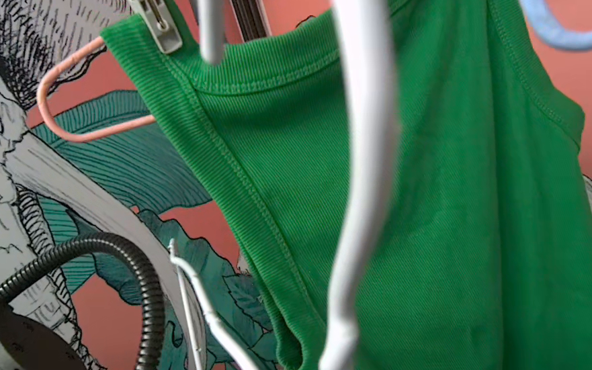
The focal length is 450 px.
Q: Report the depth value at point 129,313.
A: ~0.679 m
Q: How far back from point 288,127 is point 78,46 along the optical axis?
A: ~0.365 m
Q: From where this photo was taken, how far away is point 200,135?
A: ~0.258 m
Q: From the viewpoint of this shot, is point 518,150 under 0.2 m away? True or false?
A: false
Q: What is the depth value of point 434,1?
A: ~0.309 m
